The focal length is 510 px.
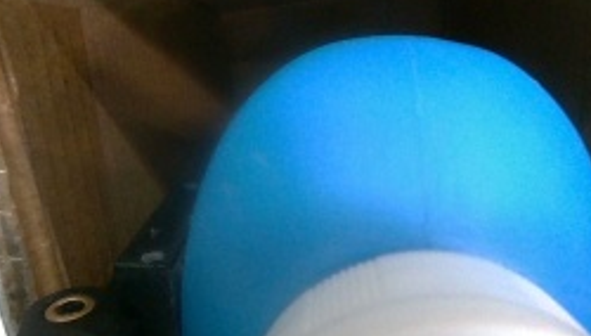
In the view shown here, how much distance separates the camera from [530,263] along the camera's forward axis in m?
0.064

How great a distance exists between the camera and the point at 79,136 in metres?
0.080

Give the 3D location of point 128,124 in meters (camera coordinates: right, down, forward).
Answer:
(-0.032, -0.008, 0.101)

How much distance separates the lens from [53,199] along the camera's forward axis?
7.1 cm

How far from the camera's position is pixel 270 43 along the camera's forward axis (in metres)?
0.213

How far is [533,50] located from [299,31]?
0.107 m

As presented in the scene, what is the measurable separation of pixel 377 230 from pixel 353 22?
162mm

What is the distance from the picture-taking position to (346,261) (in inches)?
2.47

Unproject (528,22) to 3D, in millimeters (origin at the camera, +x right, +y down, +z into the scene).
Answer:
(55, -35, 120)

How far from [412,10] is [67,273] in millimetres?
175

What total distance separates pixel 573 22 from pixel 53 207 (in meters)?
0.103

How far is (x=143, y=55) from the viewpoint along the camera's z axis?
0.369 feet

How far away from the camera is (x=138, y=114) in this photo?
0.107 metres

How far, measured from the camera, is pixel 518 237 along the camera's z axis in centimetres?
6.4

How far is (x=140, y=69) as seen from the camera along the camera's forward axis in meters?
0.110

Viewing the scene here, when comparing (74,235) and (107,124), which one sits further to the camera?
(107,124)

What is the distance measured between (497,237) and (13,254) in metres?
0.061

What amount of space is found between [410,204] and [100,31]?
0.062 m

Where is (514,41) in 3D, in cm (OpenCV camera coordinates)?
(5.7, -3.3, 13.2)
